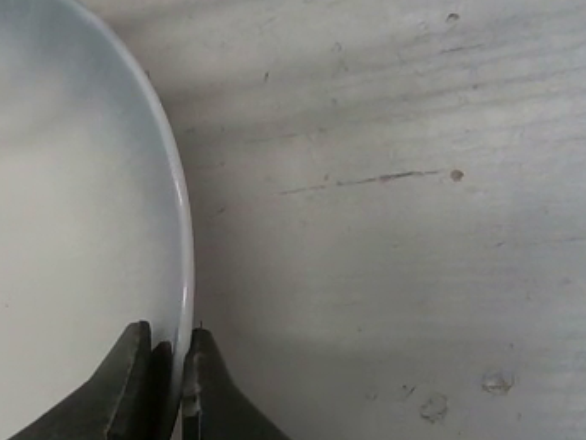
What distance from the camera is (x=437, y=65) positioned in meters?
0.157

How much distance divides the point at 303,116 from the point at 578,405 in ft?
0.295

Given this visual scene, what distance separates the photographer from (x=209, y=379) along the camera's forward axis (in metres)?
0.108

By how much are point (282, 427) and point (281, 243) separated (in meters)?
0.084

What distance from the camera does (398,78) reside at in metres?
0.160

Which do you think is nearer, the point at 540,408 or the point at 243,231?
the point at 540,408

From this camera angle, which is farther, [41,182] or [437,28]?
[41,182]

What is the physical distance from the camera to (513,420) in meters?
0.154

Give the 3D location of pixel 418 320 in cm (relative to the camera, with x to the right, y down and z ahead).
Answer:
(2.9, 2.4, 16.0)

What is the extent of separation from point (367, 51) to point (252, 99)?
30 mm

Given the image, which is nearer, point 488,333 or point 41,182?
point 488,333

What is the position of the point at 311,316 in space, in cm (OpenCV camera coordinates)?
(0.4, 2.5, 16.9)

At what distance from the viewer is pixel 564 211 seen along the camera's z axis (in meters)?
0.150

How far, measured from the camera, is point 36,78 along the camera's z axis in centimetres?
18.2

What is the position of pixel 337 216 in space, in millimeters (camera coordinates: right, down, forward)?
(10, -1, 166)

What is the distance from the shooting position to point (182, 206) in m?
0.162

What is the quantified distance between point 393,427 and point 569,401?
3.9 cm

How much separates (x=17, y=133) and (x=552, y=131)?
0.455ft

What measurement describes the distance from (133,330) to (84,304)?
52 mm

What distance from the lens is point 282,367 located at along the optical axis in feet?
0.564

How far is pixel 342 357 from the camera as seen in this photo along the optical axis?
0.167 m
